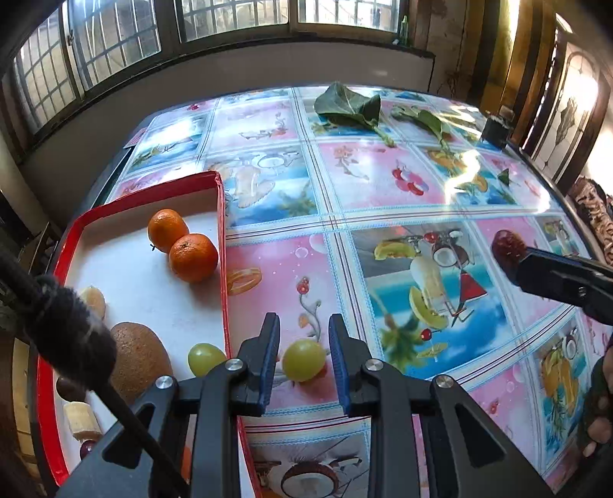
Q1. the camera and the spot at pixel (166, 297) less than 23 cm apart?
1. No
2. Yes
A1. 2

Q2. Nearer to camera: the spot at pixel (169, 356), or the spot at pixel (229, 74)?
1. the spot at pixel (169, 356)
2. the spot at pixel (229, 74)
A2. 1

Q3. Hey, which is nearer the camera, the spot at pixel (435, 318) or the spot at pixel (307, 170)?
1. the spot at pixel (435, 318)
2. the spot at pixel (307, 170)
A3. 1

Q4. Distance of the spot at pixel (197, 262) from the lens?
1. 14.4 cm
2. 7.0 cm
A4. 1

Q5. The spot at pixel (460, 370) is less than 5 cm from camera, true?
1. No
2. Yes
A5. 1

